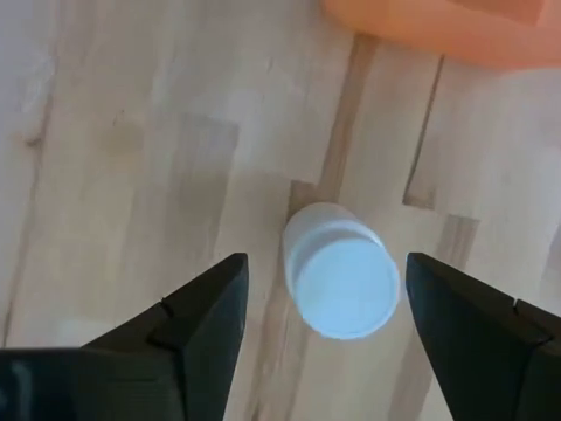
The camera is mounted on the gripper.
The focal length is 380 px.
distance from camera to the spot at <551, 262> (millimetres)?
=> about 200 millimetres
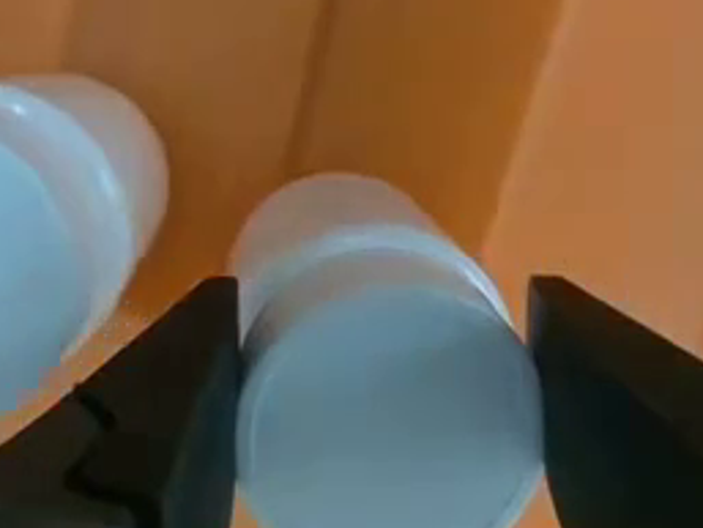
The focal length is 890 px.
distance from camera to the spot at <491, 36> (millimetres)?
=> about 164 millimetres
